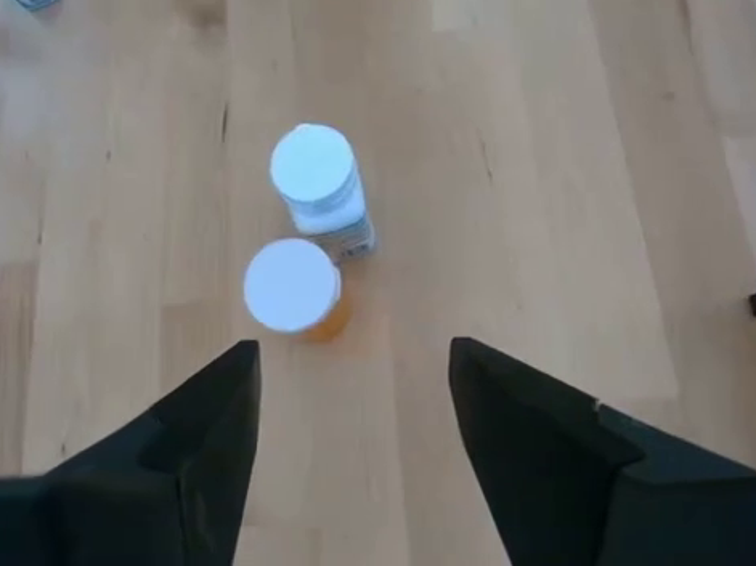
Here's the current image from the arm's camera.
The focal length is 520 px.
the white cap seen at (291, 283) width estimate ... 4.6 cm
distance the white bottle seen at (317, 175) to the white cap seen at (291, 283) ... 5.1 cm
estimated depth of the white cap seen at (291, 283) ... 24.6 cm
